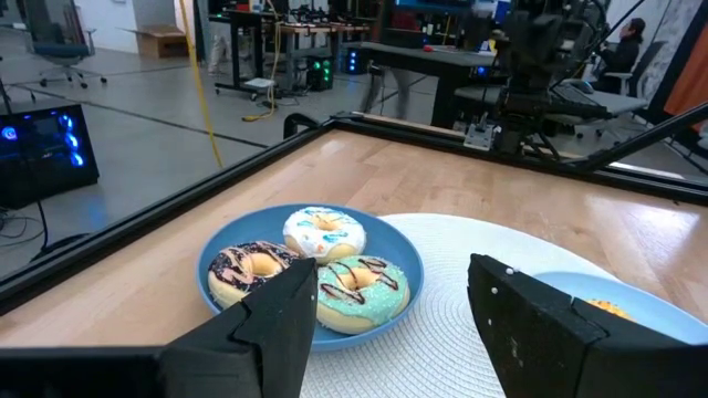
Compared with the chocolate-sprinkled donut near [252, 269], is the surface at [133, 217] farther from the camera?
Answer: Yep
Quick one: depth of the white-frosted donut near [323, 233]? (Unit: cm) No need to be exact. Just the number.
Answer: 35
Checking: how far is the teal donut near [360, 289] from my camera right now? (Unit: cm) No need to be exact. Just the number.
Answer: 29
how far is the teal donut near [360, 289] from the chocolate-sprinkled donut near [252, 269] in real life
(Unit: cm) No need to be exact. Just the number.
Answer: 9
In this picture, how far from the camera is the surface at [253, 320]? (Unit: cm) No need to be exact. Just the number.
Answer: 7
